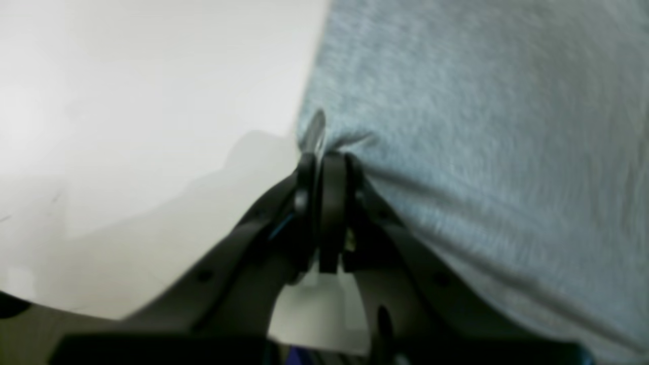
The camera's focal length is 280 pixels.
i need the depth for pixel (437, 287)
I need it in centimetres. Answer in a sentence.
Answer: Relative to the camera, pixel (437, 287) sits at a depth of 6.1 centimetres.
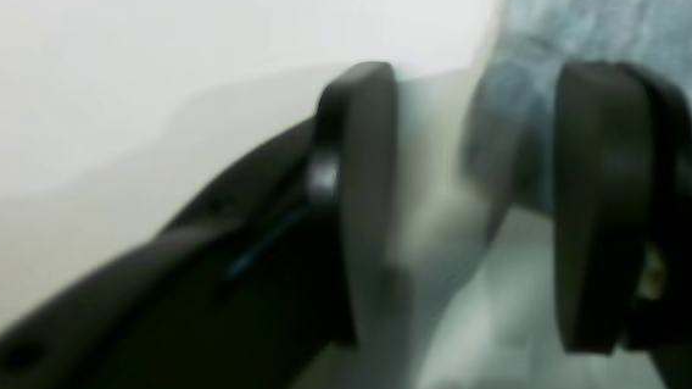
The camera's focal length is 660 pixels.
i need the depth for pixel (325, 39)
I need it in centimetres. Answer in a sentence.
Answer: Relative to the camera, pixel (325, 39) sits at a depth of 13.4 centimetres.
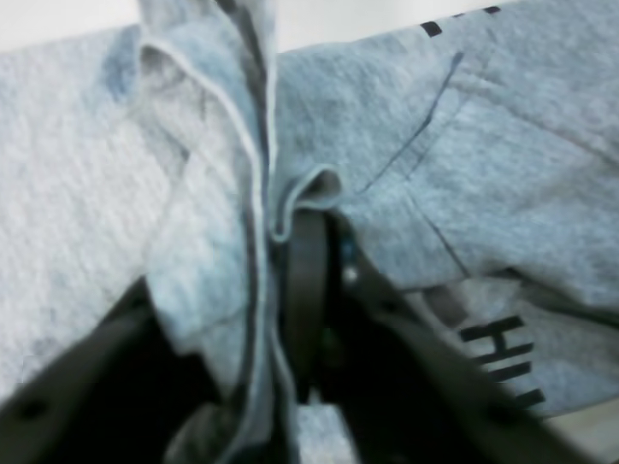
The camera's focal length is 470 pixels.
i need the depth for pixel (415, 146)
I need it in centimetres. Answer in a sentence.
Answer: Relative to the camera, pixel (415, 146) sits at a depth of 19.5 centimetres.
